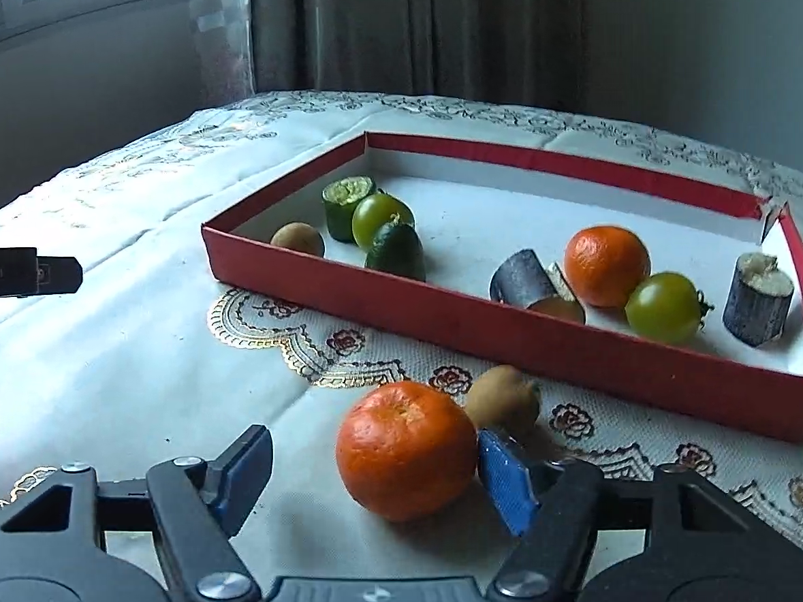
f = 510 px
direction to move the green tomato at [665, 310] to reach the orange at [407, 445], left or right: left
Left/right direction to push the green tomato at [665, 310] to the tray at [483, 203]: left.
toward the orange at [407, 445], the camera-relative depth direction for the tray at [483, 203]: closer
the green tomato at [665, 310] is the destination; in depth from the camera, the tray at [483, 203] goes closer
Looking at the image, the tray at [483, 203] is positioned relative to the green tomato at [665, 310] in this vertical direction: up.
